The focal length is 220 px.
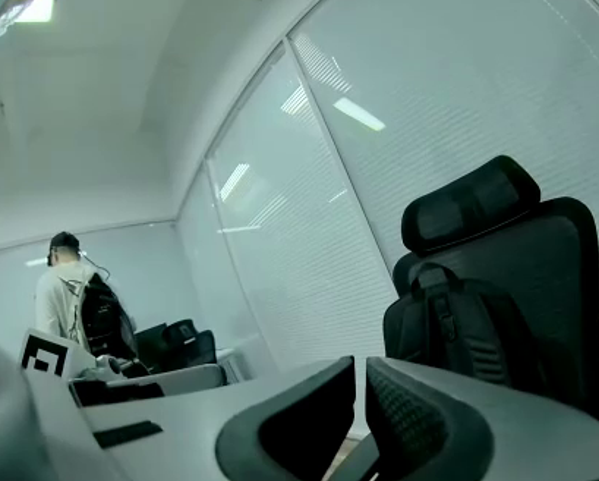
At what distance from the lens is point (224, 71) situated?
161.3cm

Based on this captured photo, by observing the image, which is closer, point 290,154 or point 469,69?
point 469,69

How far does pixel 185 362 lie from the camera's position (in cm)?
160.2

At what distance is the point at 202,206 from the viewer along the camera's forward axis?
6.882ft

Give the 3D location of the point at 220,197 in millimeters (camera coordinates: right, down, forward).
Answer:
(-639, -342, 1788)

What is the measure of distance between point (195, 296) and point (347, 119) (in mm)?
2585

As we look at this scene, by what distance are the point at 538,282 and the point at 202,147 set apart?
92.25 inches

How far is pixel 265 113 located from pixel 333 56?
539mm

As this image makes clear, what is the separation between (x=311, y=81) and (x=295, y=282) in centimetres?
105.5

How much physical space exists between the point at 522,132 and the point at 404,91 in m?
0.435

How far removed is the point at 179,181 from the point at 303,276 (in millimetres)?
2170

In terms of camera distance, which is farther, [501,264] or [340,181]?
[340,181]

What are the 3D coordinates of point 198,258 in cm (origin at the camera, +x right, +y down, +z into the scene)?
(-107.6, 18.7, 235.2)

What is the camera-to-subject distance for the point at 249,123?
1.414 m

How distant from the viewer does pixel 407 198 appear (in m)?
0.711

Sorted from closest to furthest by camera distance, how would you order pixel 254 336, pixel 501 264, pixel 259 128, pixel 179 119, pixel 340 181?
pixel 501 264
pixel 340 181
pixel 259 128
pixel 254 336
pixel 179 119

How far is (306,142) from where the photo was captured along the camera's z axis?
3.429 ft

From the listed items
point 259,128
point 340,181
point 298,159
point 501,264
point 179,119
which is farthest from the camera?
point 179,119

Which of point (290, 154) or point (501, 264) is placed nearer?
point (501, 264)

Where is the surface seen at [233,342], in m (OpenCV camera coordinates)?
(-0.654, 0.948, 2.025)

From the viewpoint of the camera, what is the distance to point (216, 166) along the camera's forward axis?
1825mm

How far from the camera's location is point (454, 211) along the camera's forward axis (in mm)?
470

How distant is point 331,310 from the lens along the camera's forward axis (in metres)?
1.055
